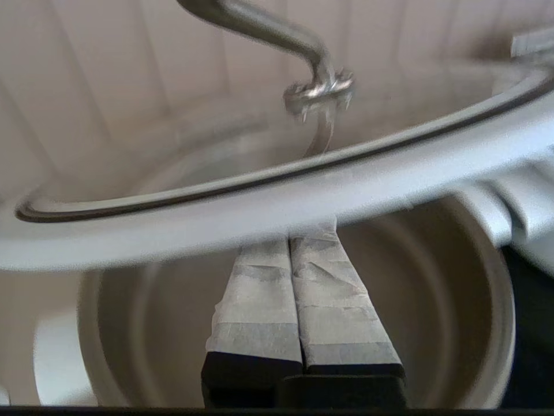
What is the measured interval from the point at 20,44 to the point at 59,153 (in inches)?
5.02

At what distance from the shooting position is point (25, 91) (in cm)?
36.2

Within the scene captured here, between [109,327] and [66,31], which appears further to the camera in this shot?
[66,31]

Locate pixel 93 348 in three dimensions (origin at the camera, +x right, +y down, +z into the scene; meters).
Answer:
(-0.125, 0.095, 0.246)

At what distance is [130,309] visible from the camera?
0.324 meters

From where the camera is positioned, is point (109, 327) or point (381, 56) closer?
point (109, 327)

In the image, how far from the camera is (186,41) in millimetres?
390

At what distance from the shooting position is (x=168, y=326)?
344 mm

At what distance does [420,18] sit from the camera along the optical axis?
1.568 ft

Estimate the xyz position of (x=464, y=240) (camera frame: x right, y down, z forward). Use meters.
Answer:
(0.152, 0.026, 0.317)

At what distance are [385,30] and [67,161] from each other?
0.415 metres

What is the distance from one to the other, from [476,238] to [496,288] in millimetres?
47

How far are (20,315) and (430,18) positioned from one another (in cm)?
59.9

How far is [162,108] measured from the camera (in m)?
0.433

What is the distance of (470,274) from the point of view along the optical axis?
0.306 meters

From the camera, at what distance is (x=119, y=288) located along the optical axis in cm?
31.6
